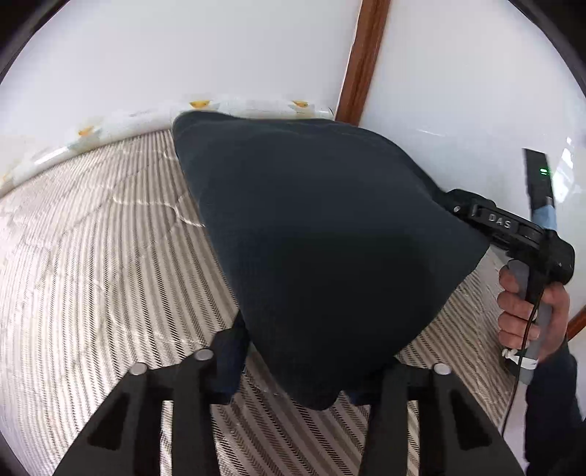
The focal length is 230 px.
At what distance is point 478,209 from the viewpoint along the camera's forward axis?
163mm

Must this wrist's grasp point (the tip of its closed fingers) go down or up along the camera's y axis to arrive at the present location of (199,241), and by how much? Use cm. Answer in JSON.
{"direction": "up", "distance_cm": 4.4}

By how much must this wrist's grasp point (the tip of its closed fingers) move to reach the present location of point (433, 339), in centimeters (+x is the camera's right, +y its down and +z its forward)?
(11.1, 3.2, 0.7)

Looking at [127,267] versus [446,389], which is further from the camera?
[127,267]

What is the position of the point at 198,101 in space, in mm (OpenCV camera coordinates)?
(-187, -310, 357)

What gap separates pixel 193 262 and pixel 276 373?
0.104 metres

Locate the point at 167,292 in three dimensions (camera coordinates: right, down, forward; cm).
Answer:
(-8.1, 2.6, 13.3)

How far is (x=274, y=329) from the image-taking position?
85 millimetres

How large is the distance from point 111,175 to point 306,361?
1.041 ft

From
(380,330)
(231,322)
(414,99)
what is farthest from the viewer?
(414,99)

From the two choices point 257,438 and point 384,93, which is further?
point 384,93

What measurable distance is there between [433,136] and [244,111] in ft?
1.438

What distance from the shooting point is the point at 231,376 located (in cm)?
6.7

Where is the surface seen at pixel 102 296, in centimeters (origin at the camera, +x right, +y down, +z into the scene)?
(-13.3, 3.1, 11.6)

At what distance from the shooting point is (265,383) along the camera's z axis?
0.350ft

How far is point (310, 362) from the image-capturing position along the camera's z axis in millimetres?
77

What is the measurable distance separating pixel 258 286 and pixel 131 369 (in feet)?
0.208

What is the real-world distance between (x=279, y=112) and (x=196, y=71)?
21.4 centimetres

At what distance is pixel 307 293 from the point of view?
0.086 metres

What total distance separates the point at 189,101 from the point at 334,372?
1.657 ft

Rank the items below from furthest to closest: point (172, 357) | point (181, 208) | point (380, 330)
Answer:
point (181, 208), point (172, 357), point (380, 330)

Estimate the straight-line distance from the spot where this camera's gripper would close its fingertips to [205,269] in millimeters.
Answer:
67

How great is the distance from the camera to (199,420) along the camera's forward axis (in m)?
0.045

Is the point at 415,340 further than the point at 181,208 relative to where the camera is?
No

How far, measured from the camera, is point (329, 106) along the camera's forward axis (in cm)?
54.3

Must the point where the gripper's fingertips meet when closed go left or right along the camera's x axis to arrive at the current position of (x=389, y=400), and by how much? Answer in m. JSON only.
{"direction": "right", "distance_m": 0.031}

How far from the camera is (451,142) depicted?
368mm
